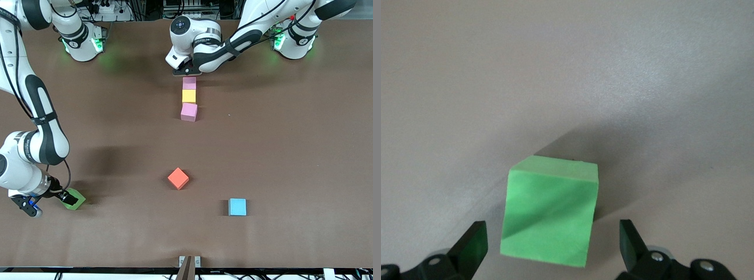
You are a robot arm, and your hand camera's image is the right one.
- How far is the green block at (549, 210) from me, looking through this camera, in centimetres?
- Close to 14.9 centimetres.
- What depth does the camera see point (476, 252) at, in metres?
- Depth: 0.132 metres.
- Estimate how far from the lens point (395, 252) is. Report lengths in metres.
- That's 0.239 metres.
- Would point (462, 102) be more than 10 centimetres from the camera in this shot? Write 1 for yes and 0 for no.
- 1
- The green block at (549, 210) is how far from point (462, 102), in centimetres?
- Just about 13.7 centimetres.
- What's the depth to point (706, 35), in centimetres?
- Roughly 18.1 centimetres from the viewpoint.
